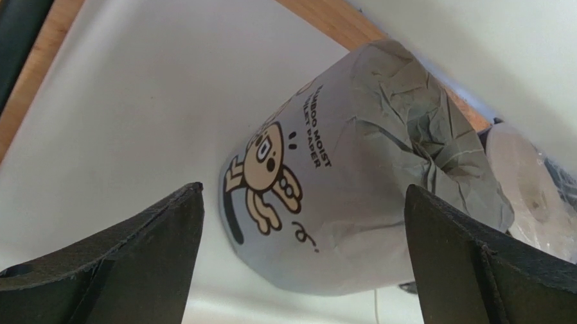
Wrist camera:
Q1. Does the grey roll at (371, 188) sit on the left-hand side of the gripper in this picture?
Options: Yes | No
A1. No

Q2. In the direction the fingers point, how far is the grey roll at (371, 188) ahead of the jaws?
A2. 0.012 m

